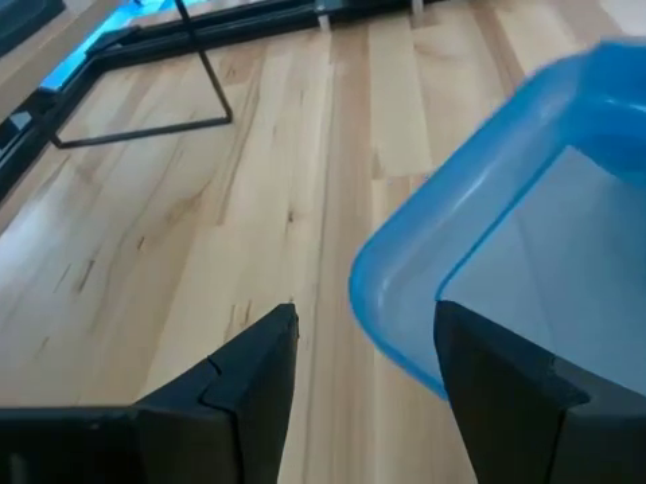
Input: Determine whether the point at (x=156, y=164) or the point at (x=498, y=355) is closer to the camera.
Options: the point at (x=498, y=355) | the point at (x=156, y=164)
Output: the point at (x=498, y=355)
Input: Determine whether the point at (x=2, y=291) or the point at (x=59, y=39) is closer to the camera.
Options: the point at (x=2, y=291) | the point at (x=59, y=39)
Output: the point at (x=59, y=39)
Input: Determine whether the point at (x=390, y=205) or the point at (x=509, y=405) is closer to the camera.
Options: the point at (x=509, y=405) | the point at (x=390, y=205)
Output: the point at (x=509, y=405)
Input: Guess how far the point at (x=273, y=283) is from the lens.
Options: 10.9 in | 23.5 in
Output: 10.9 in
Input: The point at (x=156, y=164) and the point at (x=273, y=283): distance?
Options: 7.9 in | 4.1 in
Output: 7.9 in
